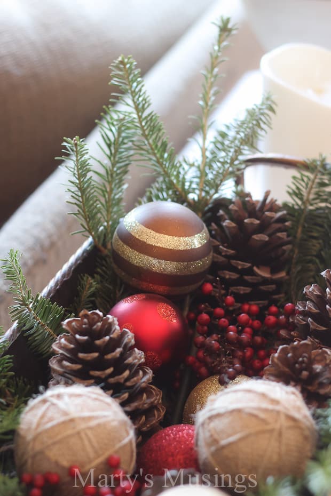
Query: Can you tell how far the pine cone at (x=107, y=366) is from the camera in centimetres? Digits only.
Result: 47.4
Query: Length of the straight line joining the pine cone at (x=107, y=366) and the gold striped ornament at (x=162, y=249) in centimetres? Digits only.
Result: 11.4
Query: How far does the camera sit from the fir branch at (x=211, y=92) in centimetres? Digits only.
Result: 64.7
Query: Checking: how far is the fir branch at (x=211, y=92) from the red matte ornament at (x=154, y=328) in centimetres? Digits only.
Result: 23.4
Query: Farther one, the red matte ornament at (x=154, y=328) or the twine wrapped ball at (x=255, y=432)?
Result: red matte ornament
